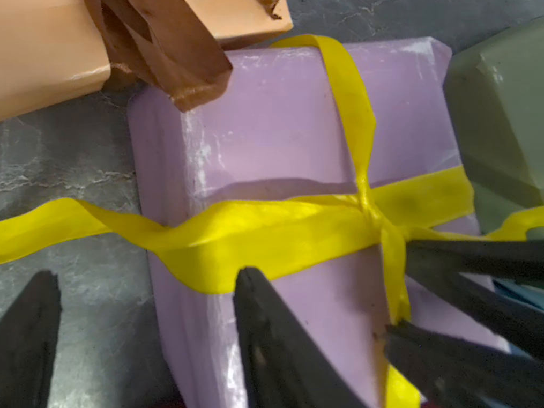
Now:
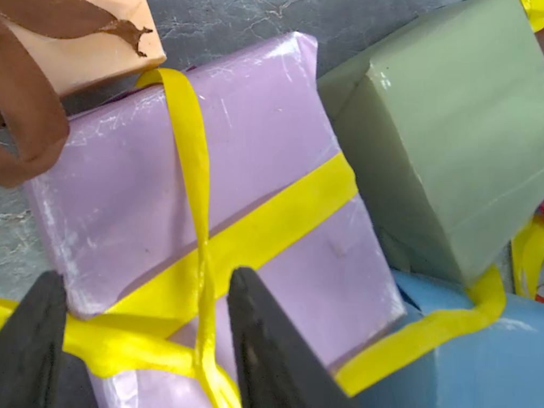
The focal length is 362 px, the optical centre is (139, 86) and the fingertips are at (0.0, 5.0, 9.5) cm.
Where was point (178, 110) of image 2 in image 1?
[335, 67]
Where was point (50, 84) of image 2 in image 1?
[207, 29]
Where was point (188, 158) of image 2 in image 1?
[350, 116]
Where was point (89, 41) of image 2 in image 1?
[228, 0]
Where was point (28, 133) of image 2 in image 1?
[186, 70]
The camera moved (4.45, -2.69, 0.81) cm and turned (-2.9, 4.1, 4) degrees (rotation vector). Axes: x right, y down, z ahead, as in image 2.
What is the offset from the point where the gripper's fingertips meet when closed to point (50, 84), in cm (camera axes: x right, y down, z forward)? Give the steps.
Match in image 1: (207, 29)
Lens distortion: small
Without the rotation = (207, 29) rotated by (2.9, -4.1, -4) degrees = (176, 7)
Shift in x = 176 - 50 = 126 px
Pixels from centre = 176 - 139 = 37 px
Depth = (focal length * move right - pixels from centre * move ahead) / shift = (362 * 4.45 - 37 * 0.81) / 126 = (1610.9 - 29.97) / 126 = 1580.93 / 126 = 12.5 cm
Right of the camera = (x - centre x) * depth / focal length = (50 - 139) * 12.5 / 362 = -3.1 cm
Down from the camera = (y - centre y) * depth / focal length = (84 - 86) * 12.5 / 362 = -0.1 cm
From the fingertips = (right, down, depth) - fingertips = (-3.1, -0.1, 12.5) - (0.0, 5.0, 9.5) = (-3.1, -5.1, 3.0) cm
Is that point where the fingertips would close? no
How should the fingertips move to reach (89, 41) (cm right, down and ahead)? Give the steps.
Match in image 1: (228, 0)
Lens distortion: small
Without the rotation = (228, 0) rotated by (2.9, -4.1, -4) degrees = (195, -23)
Shift in x = 195 - 89 = 106 px
Pixels from centre = 195 - 139 = 56 px
Depth = (focal length * move right - pixels from centre * move ahead) / shift = (362 * 4.45 - 56 * 0.81) / 106 = (1610.9 - 45.36) / 106 = 1565.54 / 106 = 14.8 cm
Right of the camera = (x - centre x) * depth / focal length = (89 - 139) * 14.8 / 362 = -2.0 cm
Down from the camera = (y - centre y) * depth / focal length = (41 - 86) * 14.8 / 362 = -1.8 cm
From the fingertips = (right, down, depth) - fingertips = (-2.0, -1.8, 14.8) - (0.0, 5.0, 9.5) = (-2.0, -6.8, 5.3) cm
Is that point where the fingertips would close? no
